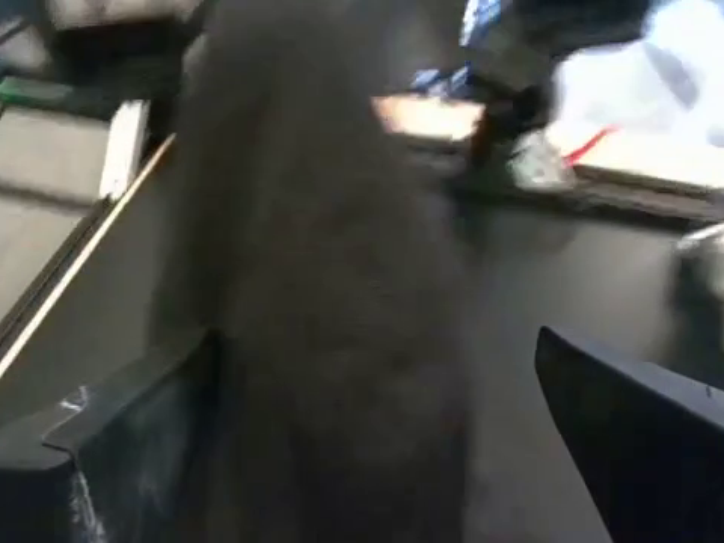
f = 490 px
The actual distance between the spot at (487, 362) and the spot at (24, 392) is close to 34.5 cm.
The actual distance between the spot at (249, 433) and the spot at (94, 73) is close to 14.3 cm.
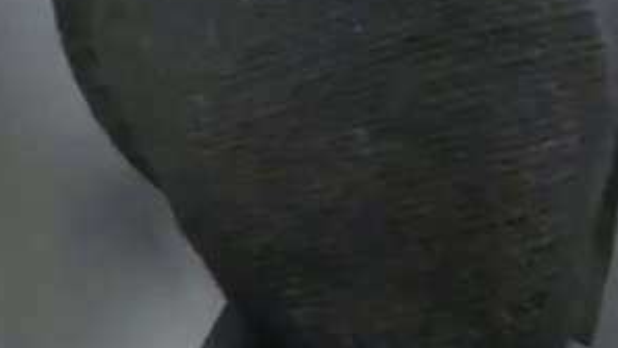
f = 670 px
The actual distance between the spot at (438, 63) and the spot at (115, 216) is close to 29.7 cm.
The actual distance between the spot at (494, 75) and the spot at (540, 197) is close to 1.2 cm.
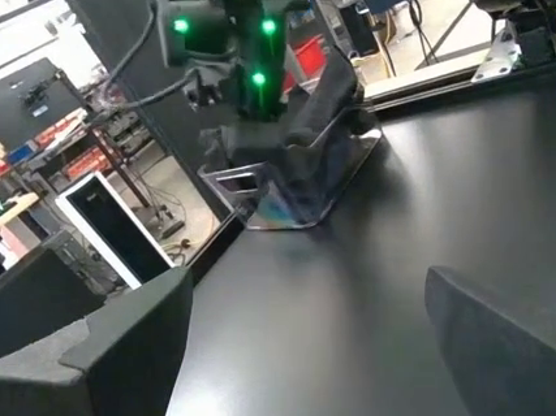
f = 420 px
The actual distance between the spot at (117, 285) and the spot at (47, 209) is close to 70.9 cm.
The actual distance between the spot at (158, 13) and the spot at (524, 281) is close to 39.4 cm.
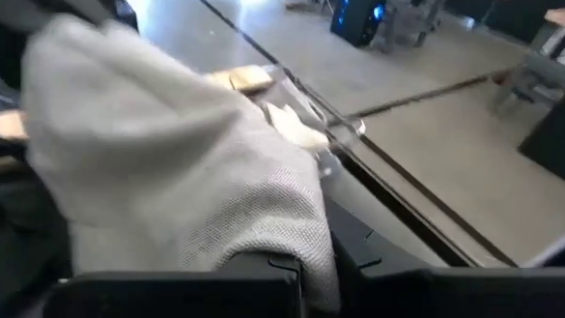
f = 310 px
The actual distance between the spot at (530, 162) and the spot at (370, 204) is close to 231.6 cm.
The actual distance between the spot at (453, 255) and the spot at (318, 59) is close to 265.2 cm.
